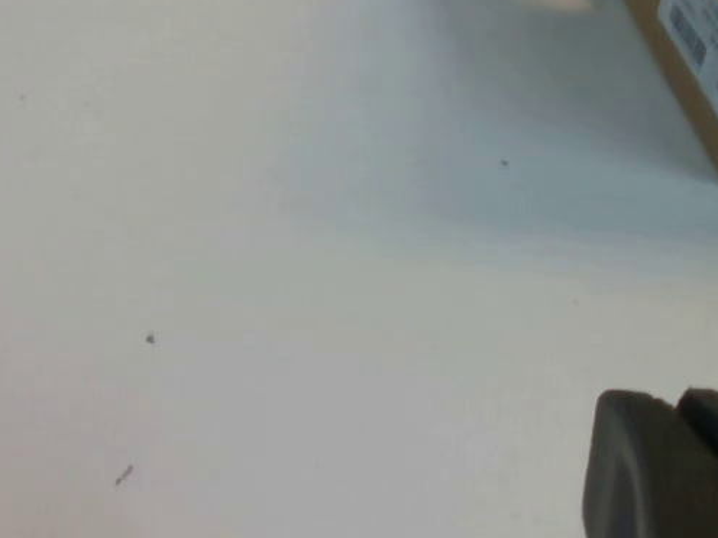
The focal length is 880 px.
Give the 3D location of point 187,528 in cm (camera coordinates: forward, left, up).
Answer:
(23.1, 4.5, -6.9)

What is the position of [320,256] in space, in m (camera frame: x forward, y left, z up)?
(0.314, 0.014, 0.004)

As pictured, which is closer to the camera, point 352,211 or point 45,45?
point 352,211

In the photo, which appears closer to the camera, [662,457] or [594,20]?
[662,457]

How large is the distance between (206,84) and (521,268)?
0.169 meters

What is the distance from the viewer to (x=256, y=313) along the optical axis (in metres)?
0.291

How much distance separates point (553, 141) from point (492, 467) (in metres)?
0.174

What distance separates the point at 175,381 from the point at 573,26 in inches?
11.73

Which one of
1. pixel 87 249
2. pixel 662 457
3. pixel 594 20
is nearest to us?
pixel 662 457

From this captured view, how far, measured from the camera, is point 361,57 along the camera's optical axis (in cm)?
42.0

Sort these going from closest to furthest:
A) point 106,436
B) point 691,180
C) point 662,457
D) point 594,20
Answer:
1. point 662,457
2. point 106,436
3. point 691,180
4. point 594,20

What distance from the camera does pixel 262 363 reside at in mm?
275

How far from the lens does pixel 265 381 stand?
270mm

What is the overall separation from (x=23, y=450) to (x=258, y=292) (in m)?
0.091

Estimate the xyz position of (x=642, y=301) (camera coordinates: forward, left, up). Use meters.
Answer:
(0.310, -0.098, -0.011)

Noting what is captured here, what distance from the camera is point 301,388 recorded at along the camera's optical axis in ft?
0.882

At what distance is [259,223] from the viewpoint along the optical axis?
32.5 cm

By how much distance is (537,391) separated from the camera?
276mm

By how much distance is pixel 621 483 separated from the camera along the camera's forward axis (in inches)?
3.51

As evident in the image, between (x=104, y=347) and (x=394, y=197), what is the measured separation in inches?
5.00

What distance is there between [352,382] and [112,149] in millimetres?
151

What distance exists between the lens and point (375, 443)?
0.256 metres
